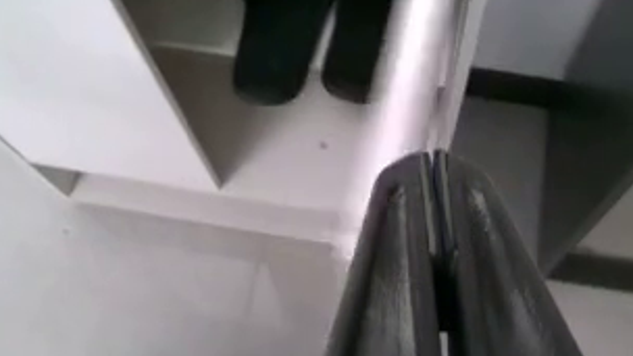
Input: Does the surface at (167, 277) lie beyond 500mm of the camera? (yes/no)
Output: Yes.
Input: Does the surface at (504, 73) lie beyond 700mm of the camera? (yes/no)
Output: Yes.
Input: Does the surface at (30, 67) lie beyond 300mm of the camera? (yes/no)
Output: Yes.
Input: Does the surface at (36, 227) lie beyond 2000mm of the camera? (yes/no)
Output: No.
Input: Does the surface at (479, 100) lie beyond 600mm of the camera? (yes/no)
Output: Yes.
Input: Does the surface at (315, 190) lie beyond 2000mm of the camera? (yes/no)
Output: No.
